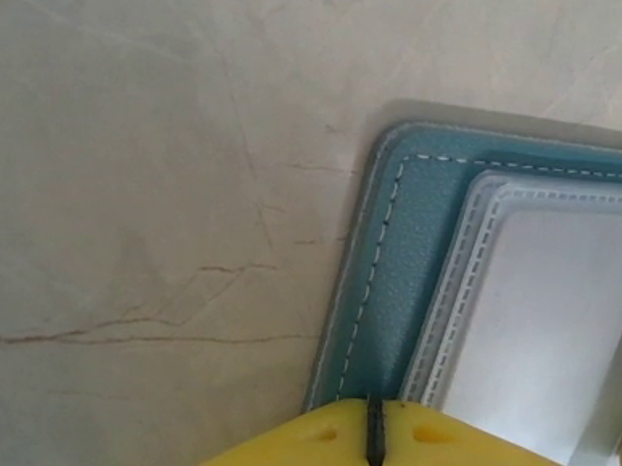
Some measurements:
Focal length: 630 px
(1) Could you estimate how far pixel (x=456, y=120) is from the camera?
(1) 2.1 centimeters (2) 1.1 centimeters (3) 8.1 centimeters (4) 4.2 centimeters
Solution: 3
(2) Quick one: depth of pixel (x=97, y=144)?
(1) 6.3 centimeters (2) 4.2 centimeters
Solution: 1
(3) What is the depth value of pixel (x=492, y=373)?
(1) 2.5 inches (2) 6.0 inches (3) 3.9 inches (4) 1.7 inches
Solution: 3
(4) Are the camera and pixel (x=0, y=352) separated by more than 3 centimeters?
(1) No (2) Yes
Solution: 2
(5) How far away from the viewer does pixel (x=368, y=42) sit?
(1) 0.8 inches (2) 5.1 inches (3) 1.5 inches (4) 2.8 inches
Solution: 4
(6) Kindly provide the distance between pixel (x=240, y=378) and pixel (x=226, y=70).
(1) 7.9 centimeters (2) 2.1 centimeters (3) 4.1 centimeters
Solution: 3
